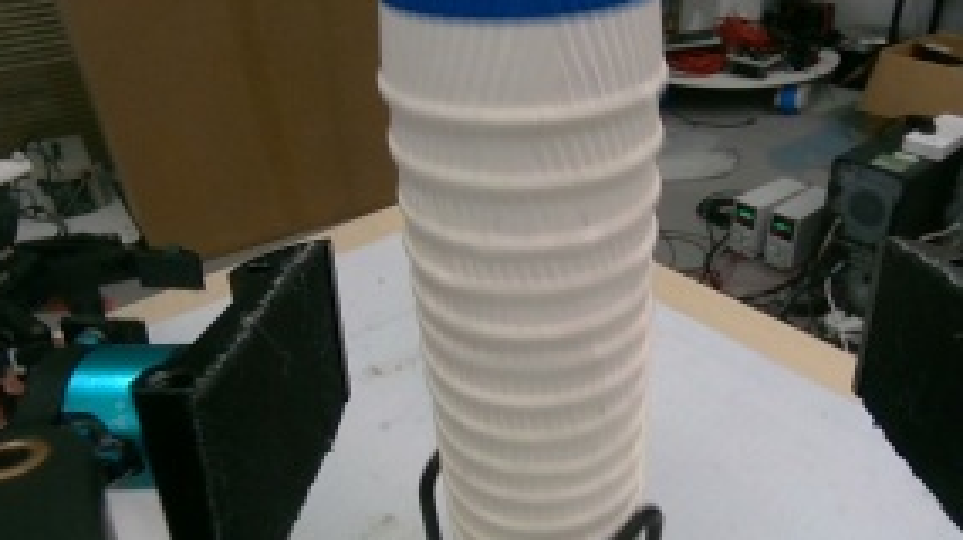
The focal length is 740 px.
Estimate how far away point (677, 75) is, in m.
2.895
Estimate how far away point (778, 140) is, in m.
2.639
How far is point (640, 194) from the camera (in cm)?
19.6
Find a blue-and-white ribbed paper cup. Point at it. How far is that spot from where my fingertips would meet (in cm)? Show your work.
Where the fingertips would meet: pixel (602, 365), depth: about 11.2 cm
Blue-and-white ribbed paper cup: pixel (522, 59), depth: about 16.4 cm
Forward = object depth - fingertip depth = 16.4 - 11.2 = 5.2 cm
Right of the fingertips: about -1.4 cm
Down from the fingertips: about -6.6 cm
Straight-line distance = sqrt(forward^2 + right^2 + down^2) = sqrt(5.2^2 + (-1.4)^2 + (-6.6)^2) = 8.5 cm
